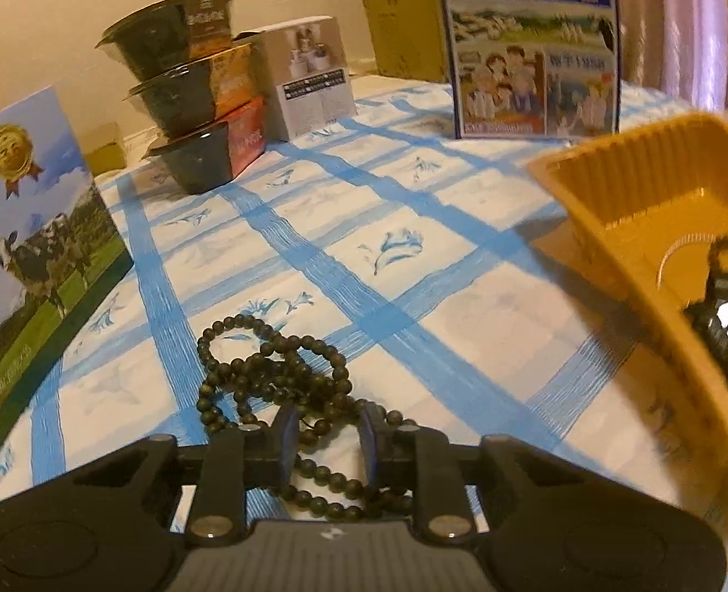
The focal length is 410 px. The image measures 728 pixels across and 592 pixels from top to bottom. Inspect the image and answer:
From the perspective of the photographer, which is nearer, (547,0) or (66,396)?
(66,396)

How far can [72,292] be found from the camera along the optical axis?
284mm

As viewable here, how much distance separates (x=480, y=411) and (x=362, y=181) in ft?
0.965

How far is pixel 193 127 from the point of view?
17.80 inches

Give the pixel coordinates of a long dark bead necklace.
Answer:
(282, 378)

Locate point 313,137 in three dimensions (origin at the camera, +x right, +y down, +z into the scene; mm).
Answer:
(-72, -237, 571)

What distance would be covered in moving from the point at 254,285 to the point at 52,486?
9.81 inches

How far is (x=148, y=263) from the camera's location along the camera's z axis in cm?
35.8

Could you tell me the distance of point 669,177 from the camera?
271 millimetres

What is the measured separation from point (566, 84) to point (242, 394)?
49.2cm

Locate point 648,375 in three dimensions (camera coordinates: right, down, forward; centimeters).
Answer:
(15.9, 4.2, 18.2)

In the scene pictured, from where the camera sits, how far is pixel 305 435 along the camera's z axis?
0.185 m

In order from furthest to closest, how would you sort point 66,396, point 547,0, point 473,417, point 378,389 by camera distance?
1. point 547,0
2. point 66,396
3. point 378,389
4. point 473,417

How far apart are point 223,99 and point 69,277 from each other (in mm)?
312

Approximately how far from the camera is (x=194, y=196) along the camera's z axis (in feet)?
1.545

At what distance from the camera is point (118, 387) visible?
0.761 ft

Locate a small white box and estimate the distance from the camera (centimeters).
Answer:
(312, 78), 55.5 centimeters

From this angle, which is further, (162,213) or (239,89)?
(239,89)

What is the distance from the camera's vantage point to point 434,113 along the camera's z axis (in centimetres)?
59.1
